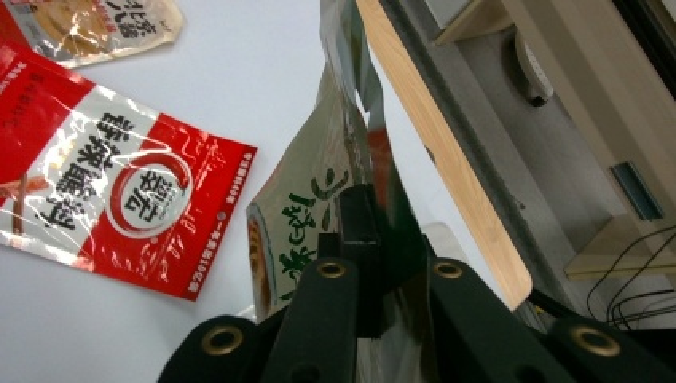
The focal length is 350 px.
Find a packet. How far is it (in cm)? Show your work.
Pixel: (123, 181)
Opposite edges: (61, 262), (128, 99)
Span in pixels = √((128 − 61)² + (262 − 99)²) = 176 px
Real span ≈ 15.3 cm
Distance from the camera = focal length × real span ÷ span in pixels = 350 × 15.3 ÷ 176 = 30.4 cm
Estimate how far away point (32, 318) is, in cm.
25.3
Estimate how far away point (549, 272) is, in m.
1.408
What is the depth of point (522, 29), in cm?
128.2
